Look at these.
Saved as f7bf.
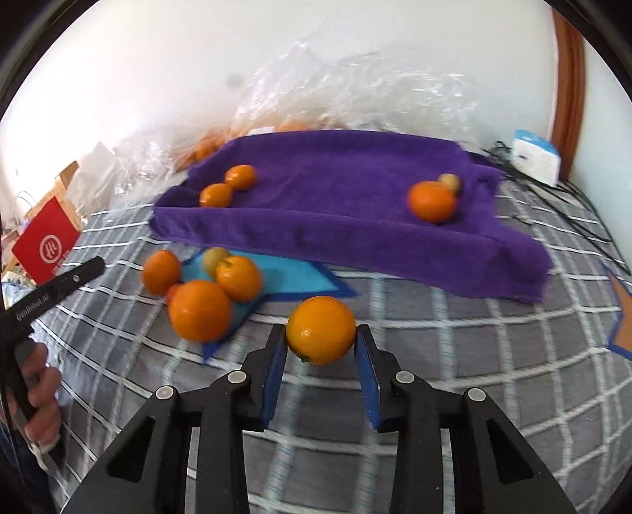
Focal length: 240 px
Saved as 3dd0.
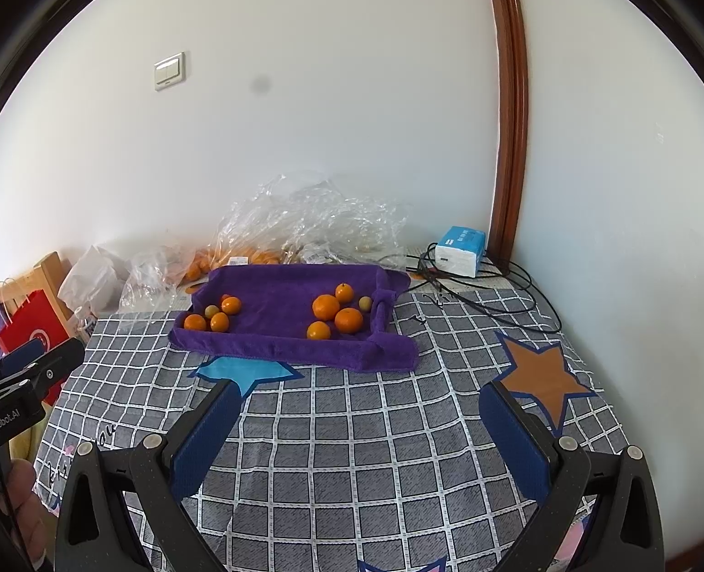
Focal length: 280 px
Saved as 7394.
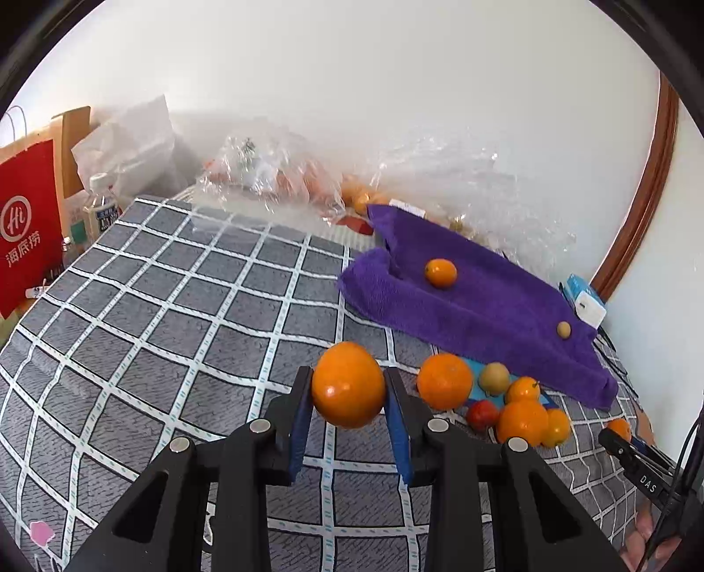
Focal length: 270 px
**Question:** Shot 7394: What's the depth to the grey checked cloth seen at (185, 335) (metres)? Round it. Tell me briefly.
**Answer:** About 0.15 m from the camera.

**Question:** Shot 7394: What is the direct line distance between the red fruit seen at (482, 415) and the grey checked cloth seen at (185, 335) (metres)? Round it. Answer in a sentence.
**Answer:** The distance is about 0.20 m.

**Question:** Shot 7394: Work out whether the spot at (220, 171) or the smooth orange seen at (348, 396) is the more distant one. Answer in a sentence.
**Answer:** I'd go with the spot at (220, 171).

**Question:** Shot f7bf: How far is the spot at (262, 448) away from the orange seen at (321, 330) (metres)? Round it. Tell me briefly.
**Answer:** Approximately 0.07 m.

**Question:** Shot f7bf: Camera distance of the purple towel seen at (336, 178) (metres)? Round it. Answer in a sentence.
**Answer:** I'd estimate 0.26 m.

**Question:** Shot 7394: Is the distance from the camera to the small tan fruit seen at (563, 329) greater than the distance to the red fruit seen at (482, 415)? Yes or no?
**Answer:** Yes.

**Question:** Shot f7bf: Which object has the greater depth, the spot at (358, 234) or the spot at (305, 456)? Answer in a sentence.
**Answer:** I think the spot at (358, 234).

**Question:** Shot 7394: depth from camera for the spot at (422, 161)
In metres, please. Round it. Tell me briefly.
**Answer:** 0.39 m or so.

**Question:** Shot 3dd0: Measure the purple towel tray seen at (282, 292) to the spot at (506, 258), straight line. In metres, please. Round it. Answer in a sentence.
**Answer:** It comes to 0.56 m.

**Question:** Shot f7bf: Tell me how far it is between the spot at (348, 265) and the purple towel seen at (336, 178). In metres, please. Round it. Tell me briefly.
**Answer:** About 0.13 m apart.

